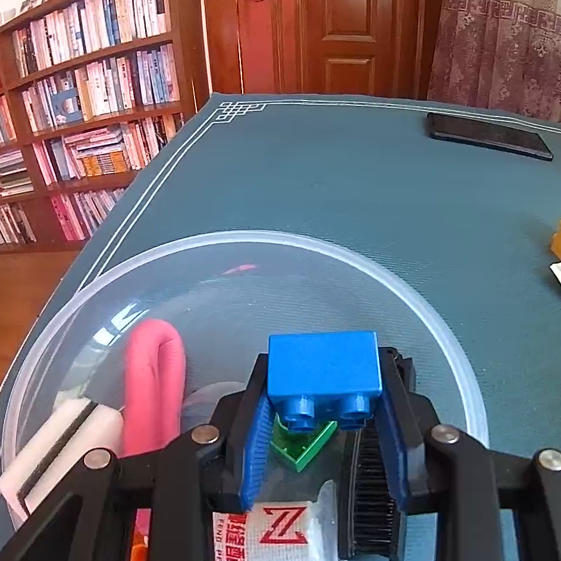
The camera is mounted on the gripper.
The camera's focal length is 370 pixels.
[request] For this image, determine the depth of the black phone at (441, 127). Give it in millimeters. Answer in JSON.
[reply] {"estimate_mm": 409}
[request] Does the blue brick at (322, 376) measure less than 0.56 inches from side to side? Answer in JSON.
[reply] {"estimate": false}
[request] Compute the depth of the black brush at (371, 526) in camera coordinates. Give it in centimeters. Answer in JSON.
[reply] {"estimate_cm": 11.3}
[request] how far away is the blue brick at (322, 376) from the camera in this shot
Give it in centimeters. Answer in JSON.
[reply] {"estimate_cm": 9.9}
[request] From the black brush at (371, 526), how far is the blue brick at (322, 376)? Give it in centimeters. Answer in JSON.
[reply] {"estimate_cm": 7.2}
